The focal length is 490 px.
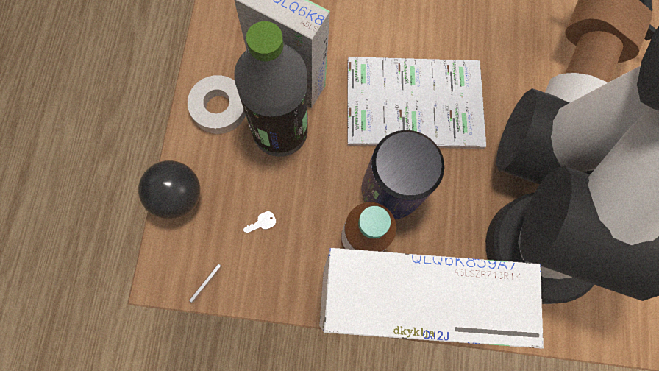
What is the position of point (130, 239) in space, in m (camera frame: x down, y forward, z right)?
(0.155, 1.402, -0.571)

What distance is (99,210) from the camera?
55.88 inches

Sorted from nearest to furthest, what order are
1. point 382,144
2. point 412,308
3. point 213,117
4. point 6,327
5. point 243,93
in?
point 412,308, point 243,93, point 382,144, point 213,117, point 6,327

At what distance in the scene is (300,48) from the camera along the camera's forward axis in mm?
488

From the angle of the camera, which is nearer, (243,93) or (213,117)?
(243,93)

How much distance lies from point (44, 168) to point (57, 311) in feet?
1.38

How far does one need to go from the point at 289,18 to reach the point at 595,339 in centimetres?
48.8

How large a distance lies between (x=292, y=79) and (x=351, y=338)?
3.458 ft

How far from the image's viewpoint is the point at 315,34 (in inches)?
18.20

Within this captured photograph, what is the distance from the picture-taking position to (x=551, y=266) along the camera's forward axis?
0.44m

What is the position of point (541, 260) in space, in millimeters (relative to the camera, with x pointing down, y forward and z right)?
(68, 441, 192)

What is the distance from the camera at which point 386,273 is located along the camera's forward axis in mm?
372

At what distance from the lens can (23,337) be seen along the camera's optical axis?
132.5 cm

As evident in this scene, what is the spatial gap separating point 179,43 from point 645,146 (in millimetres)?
1460

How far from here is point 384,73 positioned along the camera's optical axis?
623 millimetres

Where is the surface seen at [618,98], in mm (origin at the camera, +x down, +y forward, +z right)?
(-73, 406, 241)

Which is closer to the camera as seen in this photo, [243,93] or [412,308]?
[412,308]

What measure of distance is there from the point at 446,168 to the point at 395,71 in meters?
0.14

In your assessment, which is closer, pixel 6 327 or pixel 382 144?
pixel 382 144

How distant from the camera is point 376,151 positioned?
0.49 meters

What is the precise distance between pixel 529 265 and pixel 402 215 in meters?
0.20

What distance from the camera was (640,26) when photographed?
55.0 cm

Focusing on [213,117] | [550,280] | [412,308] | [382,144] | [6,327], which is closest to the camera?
[412,308]
